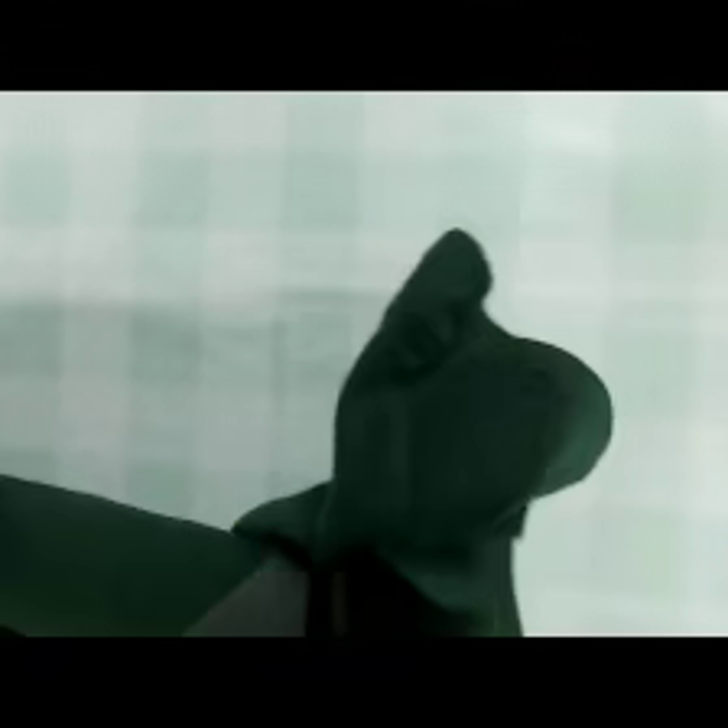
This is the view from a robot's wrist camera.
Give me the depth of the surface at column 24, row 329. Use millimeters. 423 mm or so.
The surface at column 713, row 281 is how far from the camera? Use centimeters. Looks like 35.2 cm.
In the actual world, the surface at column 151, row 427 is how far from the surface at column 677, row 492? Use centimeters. About 27.0 cm, straight-line.
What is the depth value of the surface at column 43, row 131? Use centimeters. Somewhere near 41.9 cm.
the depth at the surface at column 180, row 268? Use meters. It's 0.405 m away.
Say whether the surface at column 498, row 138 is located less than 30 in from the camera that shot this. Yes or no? Yes
